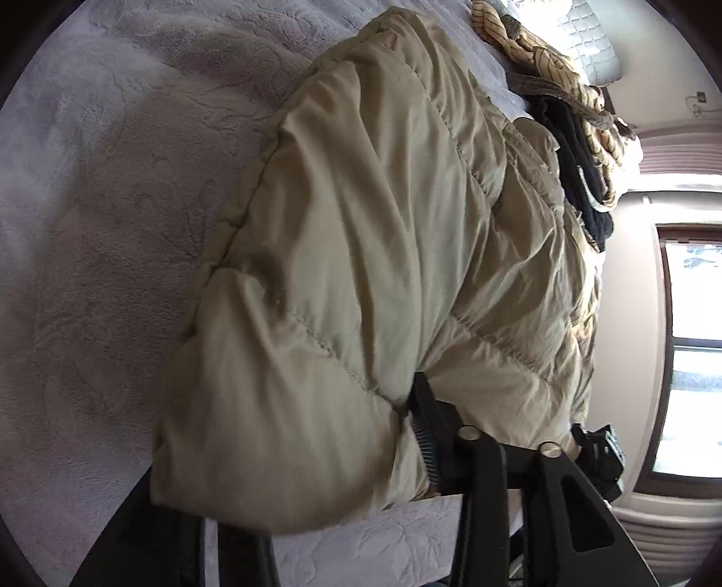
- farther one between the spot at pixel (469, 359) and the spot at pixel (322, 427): spot at pixel (469, 359)
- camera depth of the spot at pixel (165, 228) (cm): 8.6
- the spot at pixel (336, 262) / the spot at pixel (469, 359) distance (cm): 9.1
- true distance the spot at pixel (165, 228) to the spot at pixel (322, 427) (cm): 9.4
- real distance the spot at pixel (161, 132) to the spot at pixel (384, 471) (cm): 16.2
